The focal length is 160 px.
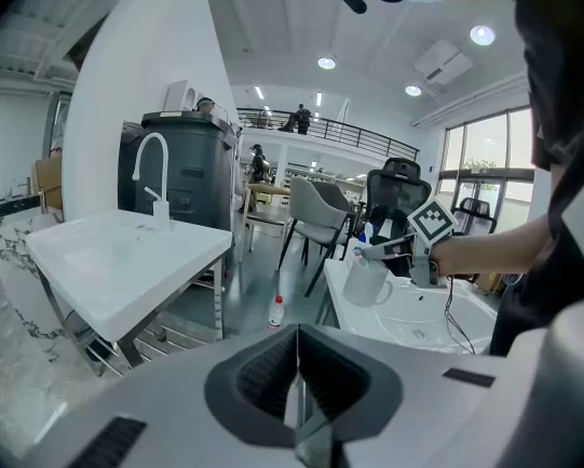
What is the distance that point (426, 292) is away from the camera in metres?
0.456

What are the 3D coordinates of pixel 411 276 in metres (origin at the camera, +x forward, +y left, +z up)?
(0.271, -0.236, -0.081)

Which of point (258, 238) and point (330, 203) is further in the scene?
point (258, 238)

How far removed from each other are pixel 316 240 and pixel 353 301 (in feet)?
2.520

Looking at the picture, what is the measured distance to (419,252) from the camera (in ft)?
0.789

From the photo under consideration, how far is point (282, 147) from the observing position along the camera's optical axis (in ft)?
18.111

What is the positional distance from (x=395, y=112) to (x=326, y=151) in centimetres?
305.8

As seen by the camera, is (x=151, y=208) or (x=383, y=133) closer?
(x=151, y=208)

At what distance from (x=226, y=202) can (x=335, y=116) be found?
6.393 metres

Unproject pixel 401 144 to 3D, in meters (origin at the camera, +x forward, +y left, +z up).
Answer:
(4.890, -3.928, 3.317)

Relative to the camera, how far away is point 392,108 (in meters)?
4.517

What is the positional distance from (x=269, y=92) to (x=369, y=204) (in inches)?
261.62

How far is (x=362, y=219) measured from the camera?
1.479m

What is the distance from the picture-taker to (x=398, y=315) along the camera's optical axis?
457mm

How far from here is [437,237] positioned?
220 mm

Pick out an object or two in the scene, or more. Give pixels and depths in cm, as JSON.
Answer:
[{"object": "mug", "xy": [365, 281], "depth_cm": 31.2}]

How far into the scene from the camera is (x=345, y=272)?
473mm

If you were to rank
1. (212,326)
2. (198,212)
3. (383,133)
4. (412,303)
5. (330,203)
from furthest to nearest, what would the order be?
(383,133), (330,203), (198,212), (212,326), (412,303)
